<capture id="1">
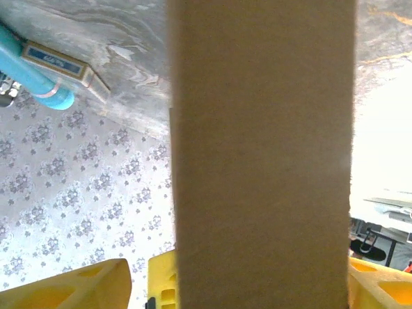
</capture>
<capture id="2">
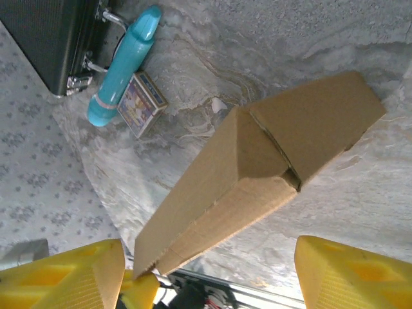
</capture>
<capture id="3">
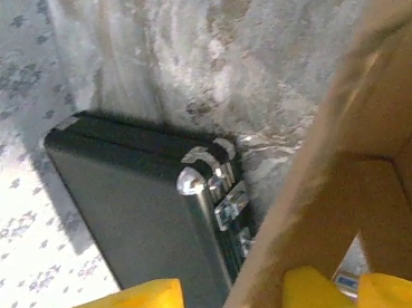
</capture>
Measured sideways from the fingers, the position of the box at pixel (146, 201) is 10.4 centimeters to the left.
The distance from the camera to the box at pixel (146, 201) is 37.8 centimeters.
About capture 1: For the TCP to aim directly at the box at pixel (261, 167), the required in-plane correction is 0.7 centimeters to the right and 4.7 centimeters up.
